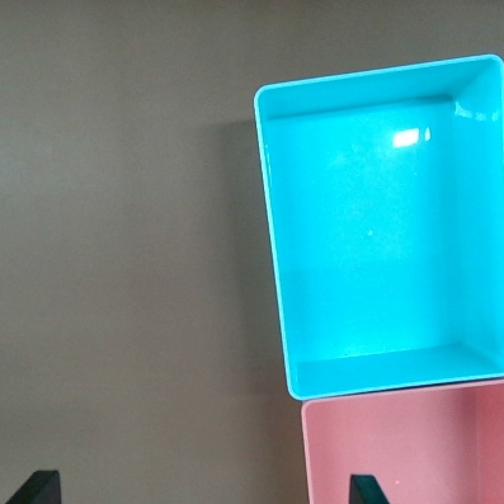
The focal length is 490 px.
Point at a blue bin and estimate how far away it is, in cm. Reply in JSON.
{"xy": [386, 165], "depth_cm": 57.5}
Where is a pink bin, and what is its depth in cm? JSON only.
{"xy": [443, 447], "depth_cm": 63.0}
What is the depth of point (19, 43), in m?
0.562
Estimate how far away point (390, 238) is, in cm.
58.9
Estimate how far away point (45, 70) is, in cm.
56.7
